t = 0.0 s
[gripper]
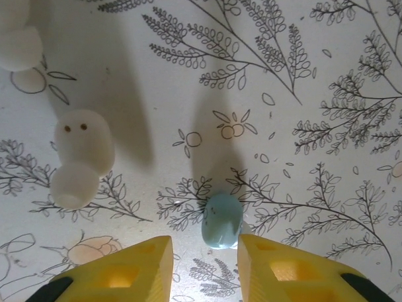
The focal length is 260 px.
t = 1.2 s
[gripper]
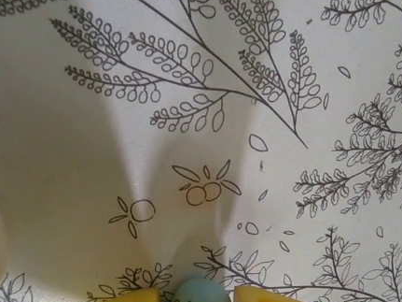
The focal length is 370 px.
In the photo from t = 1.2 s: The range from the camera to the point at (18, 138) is six centimetres.
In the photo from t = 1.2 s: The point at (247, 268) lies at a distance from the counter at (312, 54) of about six centimetres.
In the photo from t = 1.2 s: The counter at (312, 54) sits eight centimetres from the camera.
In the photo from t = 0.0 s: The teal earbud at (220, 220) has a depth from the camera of ten centimetres.
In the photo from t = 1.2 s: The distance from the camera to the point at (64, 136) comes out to seven centimetres.
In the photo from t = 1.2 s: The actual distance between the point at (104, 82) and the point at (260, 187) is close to five centimetres.
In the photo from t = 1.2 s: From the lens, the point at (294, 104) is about nine centimetres away.
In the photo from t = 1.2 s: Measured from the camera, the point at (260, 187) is nine centimetres away.
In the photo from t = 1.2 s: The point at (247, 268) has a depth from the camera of ten centimetres.
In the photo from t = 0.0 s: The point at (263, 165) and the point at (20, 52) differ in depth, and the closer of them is the point at (20, 52).
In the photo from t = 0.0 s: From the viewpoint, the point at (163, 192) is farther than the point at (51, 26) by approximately three centimetres.
